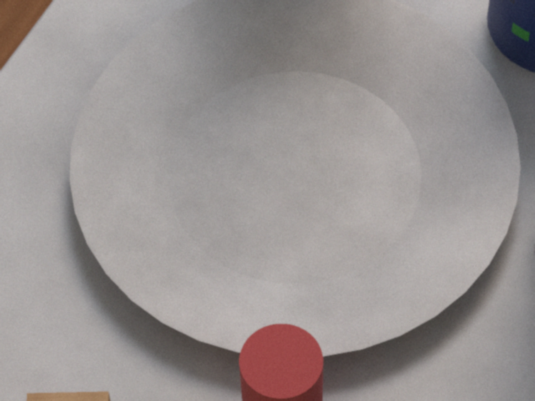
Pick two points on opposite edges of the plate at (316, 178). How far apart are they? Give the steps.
Real size ≈ 20.3 cm
Edges: (69, 178), (518, 178)
Size in pixels = 518 − 69 = 449 px
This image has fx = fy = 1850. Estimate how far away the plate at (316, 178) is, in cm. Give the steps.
Depth = focal length × real size / size in pixels = 1850 × 20.3 / 449 = 83.6 cm
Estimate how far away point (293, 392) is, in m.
0.72
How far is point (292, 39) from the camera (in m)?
0.89
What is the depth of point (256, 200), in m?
0.84
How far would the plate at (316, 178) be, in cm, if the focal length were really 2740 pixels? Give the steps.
Depth = focal length × real size / size in pixels = 2740 × 20.3 / 449 = 123.9 cm
